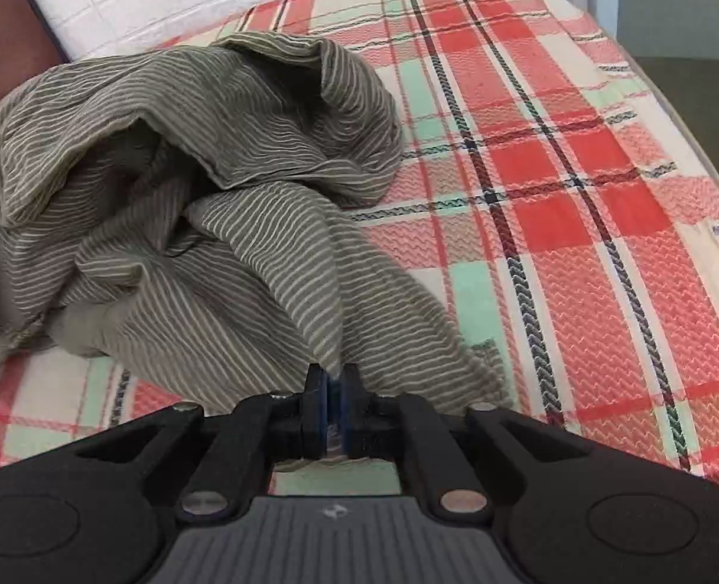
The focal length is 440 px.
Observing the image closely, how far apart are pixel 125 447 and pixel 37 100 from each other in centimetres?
18.1

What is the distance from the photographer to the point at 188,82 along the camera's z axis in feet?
0.567

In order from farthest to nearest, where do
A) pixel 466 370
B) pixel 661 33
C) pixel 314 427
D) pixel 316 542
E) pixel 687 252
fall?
1. pixel 661 33
2. pixel 687 252
3. pixel 466 370
4. pixel 314 427
5. pixel 316 542

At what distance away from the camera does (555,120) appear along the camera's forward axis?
0.825 ft

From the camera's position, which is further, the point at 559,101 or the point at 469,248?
the point at 559,101

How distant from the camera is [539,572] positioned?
0.043 metres

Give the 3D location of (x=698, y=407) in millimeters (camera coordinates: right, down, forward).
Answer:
(144, 50, 142)

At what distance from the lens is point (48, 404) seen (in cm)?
22.2

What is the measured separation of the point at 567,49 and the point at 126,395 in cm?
39.4

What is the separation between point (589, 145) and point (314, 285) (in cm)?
19.6

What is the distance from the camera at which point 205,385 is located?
6.44 inches

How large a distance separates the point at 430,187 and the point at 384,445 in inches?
7.22

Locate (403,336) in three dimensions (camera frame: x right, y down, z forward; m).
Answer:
(0.016, 0.016, 0.159)

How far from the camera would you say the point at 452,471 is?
0.219ft

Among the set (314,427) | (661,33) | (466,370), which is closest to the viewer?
(314,427)

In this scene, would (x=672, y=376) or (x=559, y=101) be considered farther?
(x=559, y=101)

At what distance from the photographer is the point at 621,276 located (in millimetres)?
184

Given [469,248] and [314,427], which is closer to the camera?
[314,427]

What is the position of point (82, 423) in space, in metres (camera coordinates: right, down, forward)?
(-0.156, 0.077, 0.208)

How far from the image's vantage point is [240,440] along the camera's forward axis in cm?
7.5

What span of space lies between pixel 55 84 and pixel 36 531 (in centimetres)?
20.6

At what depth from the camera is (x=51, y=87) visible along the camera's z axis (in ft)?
0.520

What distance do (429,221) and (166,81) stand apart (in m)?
0.150
